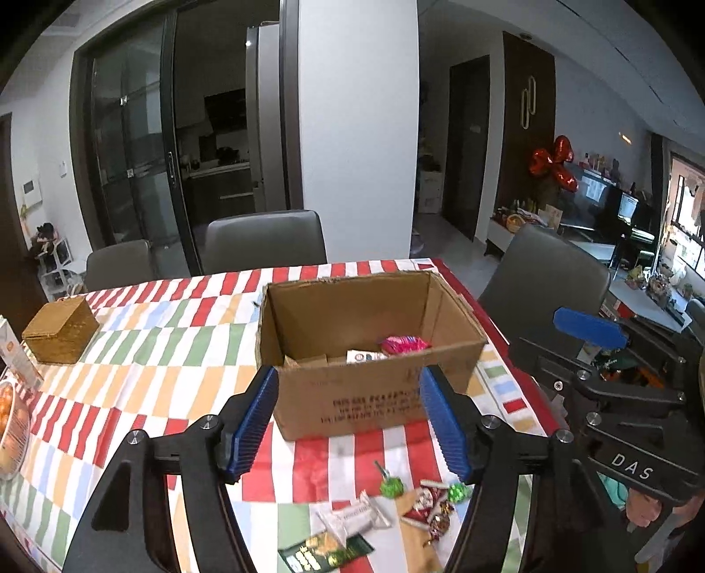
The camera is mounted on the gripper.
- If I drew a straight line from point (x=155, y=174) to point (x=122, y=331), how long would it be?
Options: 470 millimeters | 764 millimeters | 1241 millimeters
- 1241 millimeters
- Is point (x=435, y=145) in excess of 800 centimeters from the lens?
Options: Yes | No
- No
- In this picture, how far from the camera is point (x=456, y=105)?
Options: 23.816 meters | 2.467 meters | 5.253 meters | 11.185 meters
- 2.467 meters
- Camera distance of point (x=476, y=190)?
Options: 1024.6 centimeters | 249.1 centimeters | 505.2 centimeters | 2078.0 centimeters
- 249.1 centimeters
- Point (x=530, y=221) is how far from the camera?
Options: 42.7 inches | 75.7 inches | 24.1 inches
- 75.7 inches
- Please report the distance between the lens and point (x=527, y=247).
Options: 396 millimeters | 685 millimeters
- 685 millimeters
